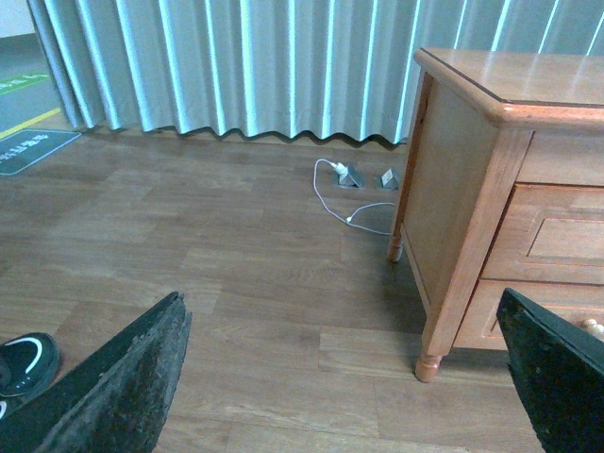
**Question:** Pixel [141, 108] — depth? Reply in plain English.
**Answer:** Around 1.62 m.

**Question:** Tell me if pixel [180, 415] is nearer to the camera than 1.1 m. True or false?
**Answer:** True

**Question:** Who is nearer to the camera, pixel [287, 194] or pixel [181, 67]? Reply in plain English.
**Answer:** It looks like pixel [287, 194] is nearer.

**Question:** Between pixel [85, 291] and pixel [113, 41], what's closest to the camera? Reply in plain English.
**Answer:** It looks like pixel [85, 291] is nearer.

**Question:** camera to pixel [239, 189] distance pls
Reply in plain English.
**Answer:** About 1.33 m from the camera.

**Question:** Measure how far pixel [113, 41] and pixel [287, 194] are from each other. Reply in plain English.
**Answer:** It's about 0.97 m.

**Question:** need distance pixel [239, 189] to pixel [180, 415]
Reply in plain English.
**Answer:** The distance is about 0.83 m.

